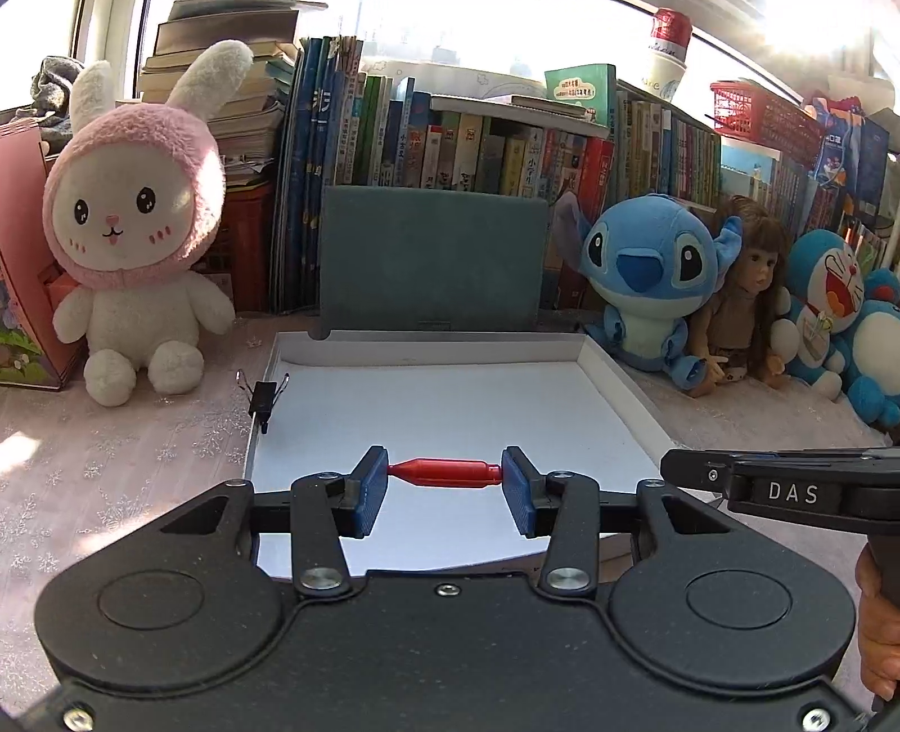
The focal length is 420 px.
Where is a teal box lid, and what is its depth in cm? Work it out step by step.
Location: (431, 259)
Edges: (319, 260), (542, 273)
Apparent size = √((542 − 319)² + (273 − 260)²) = 223 px
Physical size ≈ 21.7 cm
Distance = focal length × physical size / apparent size = 420 × 21.7 / 223 = 40.9 cm
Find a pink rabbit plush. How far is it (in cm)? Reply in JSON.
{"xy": [133, 242], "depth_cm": 23.6}
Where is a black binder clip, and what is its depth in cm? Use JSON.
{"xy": [263, 397], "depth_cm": 26.5}
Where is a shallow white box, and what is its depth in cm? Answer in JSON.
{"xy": [450, 405], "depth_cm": 34.4}
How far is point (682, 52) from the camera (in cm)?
44.8
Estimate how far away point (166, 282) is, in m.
0.289
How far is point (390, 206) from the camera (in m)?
0.363
